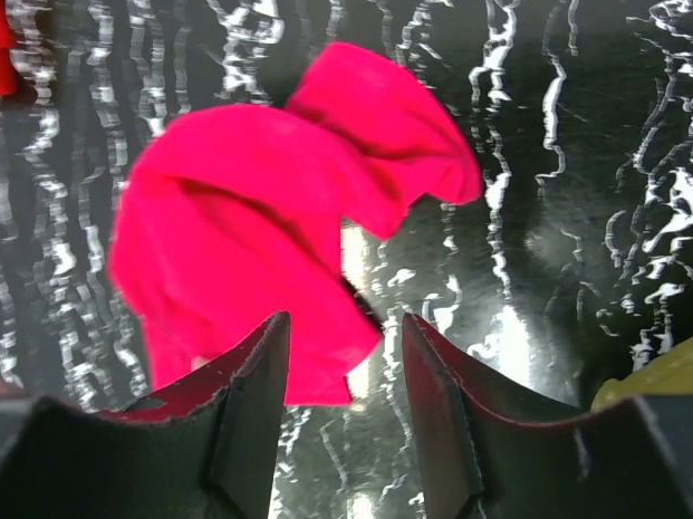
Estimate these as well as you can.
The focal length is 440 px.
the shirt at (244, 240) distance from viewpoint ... 369 mm.
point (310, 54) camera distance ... 364 mm.
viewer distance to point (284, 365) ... 140 mm.
